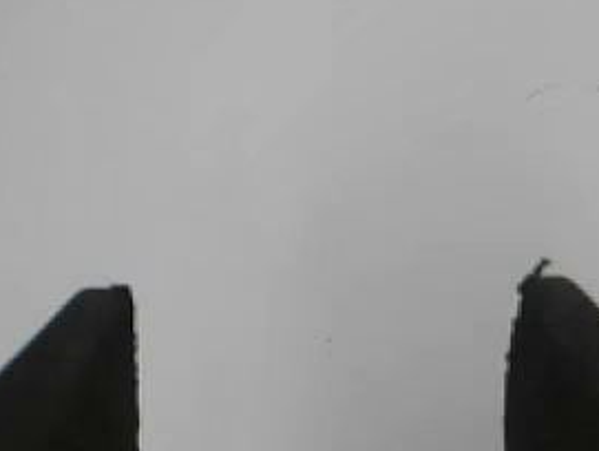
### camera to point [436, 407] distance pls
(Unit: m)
Roughly 0.320 meters

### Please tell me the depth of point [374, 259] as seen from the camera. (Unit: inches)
Roughly 13.5 inches

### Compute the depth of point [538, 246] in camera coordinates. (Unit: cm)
Roughly 34.2 centimeters

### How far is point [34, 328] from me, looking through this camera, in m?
Roughly 0.339 meters

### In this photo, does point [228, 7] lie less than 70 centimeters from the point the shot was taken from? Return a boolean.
True

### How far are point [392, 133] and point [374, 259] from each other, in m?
Roughly 0.048 meters

